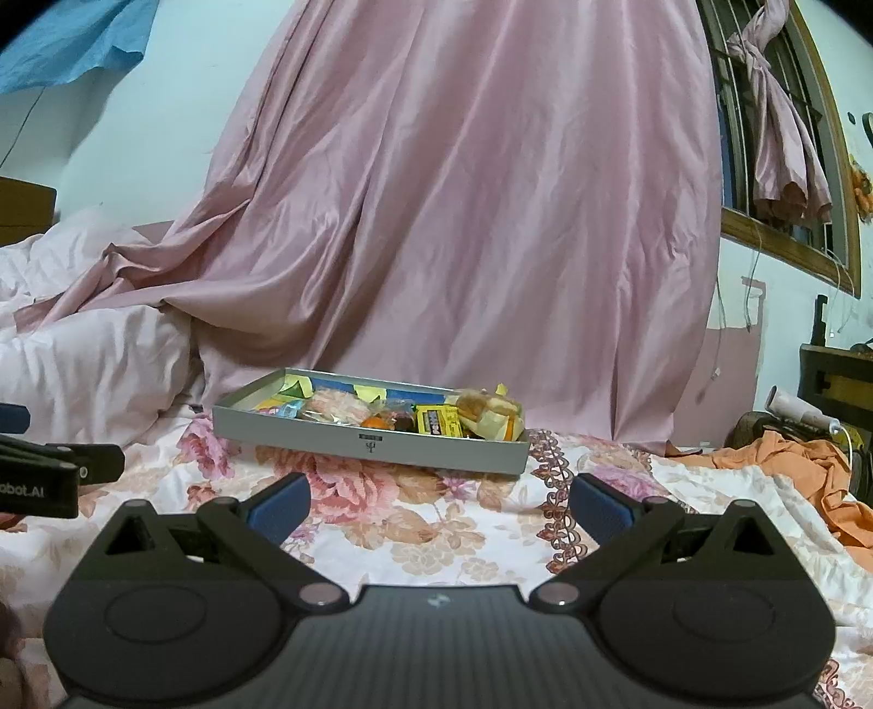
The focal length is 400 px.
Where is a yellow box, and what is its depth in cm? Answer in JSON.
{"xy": [440, 421], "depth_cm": 45.6}
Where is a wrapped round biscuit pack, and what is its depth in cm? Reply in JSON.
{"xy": [336, 409], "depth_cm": 43.1}
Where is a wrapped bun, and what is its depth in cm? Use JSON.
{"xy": [489, 412], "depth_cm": 43.0}
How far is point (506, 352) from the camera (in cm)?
72.5
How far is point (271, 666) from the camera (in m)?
0.037
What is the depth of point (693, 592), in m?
0.047
